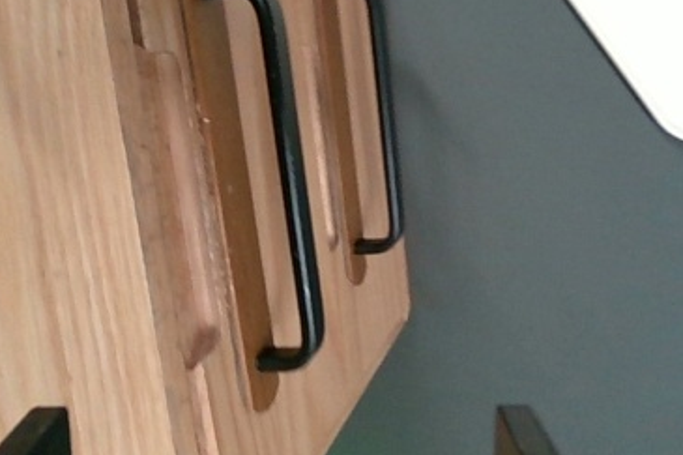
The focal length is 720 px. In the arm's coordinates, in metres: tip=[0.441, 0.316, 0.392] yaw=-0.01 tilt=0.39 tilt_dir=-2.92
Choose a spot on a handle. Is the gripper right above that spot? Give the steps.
Handle: at (290, 191)
Spot straight below the gripper: (520, 126)
Gap right in the picture ~ -0.057 m
Gap up in the picture ~ 0.013 m (measured in the arm's xy plane; from this camera angle, the point appears below the landing spot)
Picture right, in the arm's axes = (cos(yaw), sin(yaw)) = (cos(-0.01), sin(-0.01)) = (1.000, -0.010)
Picture up, in the arm's axes = (-sin(yaw), cos(yaw)) = (0.010, 1.000)
Move = gap right * picture right + gap up * picture up = -0.057 * (1.000, -0.010) + 0.013 * (0.010, 1.000) = (-0.057, 0.014) m
Goal = tip + move = (0.441, 0.316) + (-0.057, 0.014) = (0.384, 0.330) m
Distance to move = sqrt((-0.057)**2 + 0.014**2) = 0.059 m
Lined up (within 0.02 m)? 0.059 >= 0.02, so no
